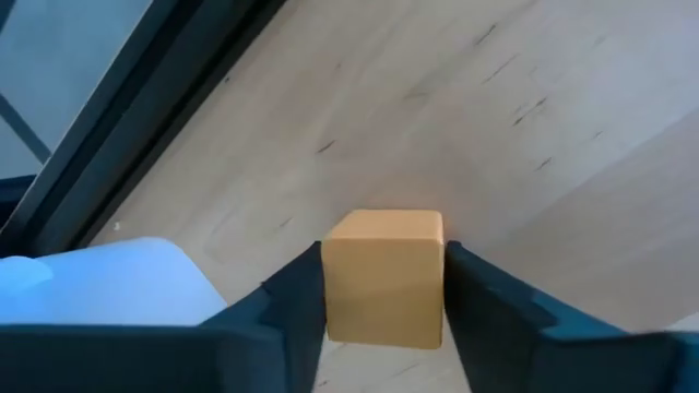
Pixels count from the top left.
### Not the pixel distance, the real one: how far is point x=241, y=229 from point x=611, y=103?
121 millimeters

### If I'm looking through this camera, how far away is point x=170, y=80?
116 millimeters

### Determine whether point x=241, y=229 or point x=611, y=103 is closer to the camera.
point x=611, y=103

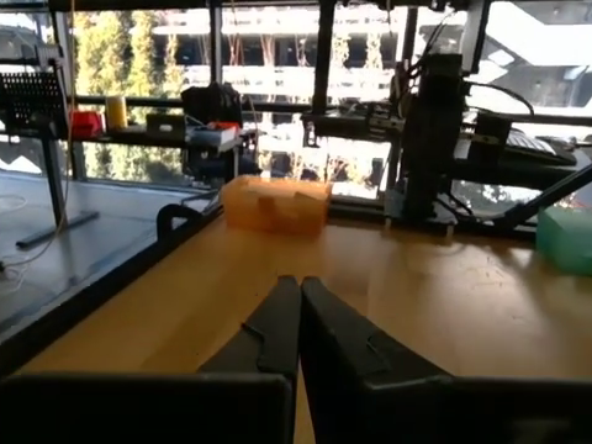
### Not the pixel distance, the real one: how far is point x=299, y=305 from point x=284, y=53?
3379 millimeters

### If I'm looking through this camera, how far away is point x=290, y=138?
3246 millimeters

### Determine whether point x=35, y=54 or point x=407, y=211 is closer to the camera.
point x=407, y=211

